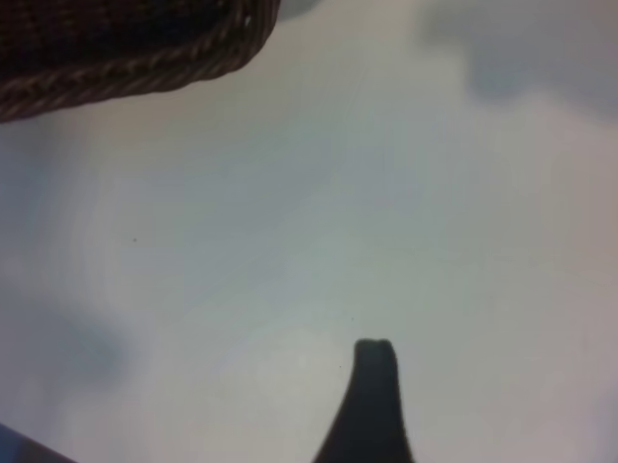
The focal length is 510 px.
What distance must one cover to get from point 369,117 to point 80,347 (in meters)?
0.23

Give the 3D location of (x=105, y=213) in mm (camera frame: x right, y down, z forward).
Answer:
(-128, -12, 323)

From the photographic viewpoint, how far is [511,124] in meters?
0.29

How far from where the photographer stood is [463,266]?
30.1 centimetres

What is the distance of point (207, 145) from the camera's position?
12.29 inches

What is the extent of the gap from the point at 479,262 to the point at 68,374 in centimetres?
26.8

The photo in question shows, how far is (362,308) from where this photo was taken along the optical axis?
30.9 centimetres

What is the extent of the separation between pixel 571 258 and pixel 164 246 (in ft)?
0.80

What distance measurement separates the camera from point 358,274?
308mm

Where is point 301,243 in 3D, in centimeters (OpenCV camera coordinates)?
(-0.5, 0.8, 31.0)

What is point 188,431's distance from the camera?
328 millimetres

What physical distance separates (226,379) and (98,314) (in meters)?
0.09

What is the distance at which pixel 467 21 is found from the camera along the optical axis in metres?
0.29

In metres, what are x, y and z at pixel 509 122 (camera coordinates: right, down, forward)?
(0.115, -0.063, 0.291)

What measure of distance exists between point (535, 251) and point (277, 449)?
197 millimetres

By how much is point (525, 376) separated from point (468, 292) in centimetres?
5.9

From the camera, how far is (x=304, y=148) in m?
0.31

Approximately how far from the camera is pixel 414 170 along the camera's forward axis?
11.80 inches
